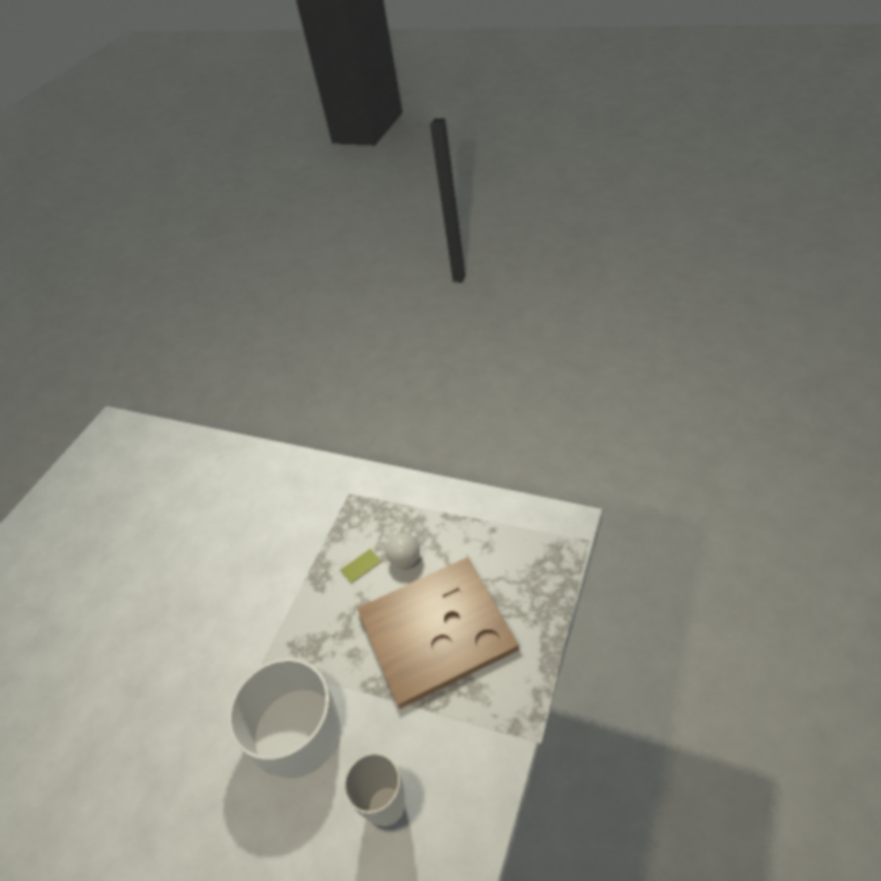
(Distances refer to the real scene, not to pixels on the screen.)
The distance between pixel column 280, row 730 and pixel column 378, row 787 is 16.6 centimetres.
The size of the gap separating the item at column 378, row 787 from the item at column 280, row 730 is 6.6 centimetres.
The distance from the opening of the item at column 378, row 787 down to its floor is 9.4 centimetres.
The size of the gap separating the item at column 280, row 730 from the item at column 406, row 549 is 21.6 centimetres.
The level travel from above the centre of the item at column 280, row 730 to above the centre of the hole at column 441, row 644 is 23.5 centimetres.
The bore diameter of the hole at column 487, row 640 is 3.7 centimetres.
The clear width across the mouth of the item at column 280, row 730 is 12.7 centimetres.
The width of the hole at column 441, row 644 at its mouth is 3.2 centimetres.
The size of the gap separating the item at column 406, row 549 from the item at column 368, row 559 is 1.8 centimetres.
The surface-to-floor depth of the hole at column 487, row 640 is 0.7 centimetres.
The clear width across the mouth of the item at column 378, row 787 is 6.4 centimetres.
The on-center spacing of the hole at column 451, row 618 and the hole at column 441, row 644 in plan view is 4.4 centimetres.
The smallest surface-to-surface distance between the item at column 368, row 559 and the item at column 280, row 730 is 18.0 centimetres.
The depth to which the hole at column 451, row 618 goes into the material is 1.1 centimetres.
